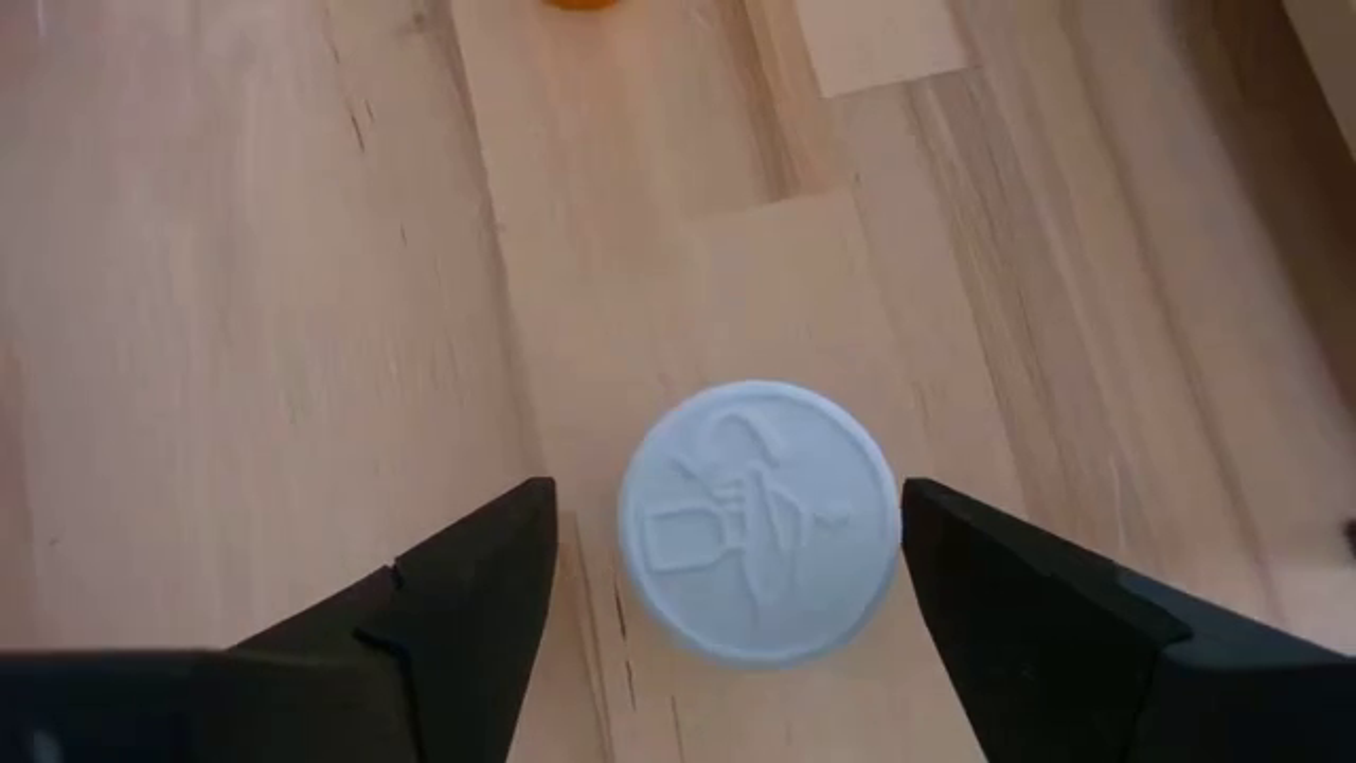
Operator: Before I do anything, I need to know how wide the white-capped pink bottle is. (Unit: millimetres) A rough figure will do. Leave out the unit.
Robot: 37
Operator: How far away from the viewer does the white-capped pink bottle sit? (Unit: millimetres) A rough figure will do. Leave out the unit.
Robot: 90
